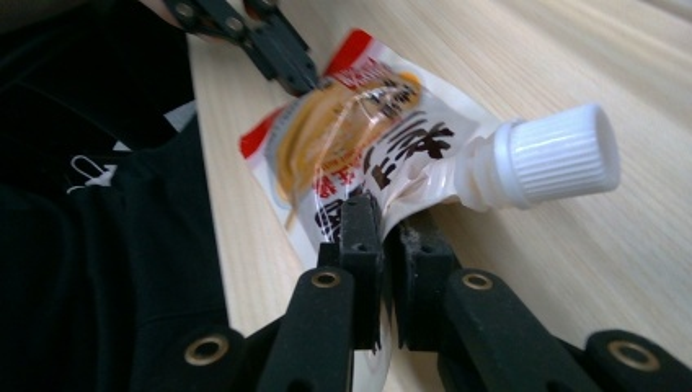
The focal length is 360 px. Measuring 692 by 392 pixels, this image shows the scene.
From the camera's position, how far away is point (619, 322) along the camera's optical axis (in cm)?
9.5

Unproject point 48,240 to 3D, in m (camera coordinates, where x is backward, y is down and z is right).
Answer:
(-0.245, 0.031, -0.207)

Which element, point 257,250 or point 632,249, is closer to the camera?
point 632,249

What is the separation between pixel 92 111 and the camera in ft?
1.305

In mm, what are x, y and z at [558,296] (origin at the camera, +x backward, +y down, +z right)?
(-104, 30, 63)

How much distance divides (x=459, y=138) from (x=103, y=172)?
1.234 m

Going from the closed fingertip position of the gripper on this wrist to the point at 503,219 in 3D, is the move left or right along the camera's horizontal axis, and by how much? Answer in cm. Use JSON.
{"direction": "right", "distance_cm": 4.5}

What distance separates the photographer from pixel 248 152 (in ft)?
0.614

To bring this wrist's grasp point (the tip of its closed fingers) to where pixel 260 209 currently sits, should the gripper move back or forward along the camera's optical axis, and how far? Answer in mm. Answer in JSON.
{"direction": "forward", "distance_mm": 63}

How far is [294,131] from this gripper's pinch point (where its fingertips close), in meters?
0.068

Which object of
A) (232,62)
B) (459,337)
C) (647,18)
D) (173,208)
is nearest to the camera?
(459,337)

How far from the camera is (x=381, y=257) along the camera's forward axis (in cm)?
7.5

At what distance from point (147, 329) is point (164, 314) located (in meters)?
0.012

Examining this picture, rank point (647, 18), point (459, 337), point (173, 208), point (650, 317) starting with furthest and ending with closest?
1. point (173, 208)
2. point (647, 18)
3. point (650, 317)
4. point (459, 337)

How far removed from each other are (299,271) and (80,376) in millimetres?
173

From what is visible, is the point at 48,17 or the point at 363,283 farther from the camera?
the point at 48,17

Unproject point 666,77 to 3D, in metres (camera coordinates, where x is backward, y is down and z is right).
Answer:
(-0.119, -0.040, 0.108)

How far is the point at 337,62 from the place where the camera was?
0.191 metres

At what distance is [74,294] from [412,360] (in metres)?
0.233

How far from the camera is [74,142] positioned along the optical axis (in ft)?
3.647

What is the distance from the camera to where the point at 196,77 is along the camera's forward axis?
0.271 meters

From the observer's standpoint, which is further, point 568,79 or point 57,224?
point 57,224

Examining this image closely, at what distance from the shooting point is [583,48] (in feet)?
0.452

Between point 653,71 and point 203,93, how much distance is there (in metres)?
0.250

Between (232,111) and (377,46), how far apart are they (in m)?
0.104

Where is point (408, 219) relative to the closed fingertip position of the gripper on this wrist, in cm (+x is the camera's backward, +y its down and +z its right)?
(2.1, 0.0, 0.7)

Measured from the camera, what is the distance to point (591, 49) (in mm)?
136
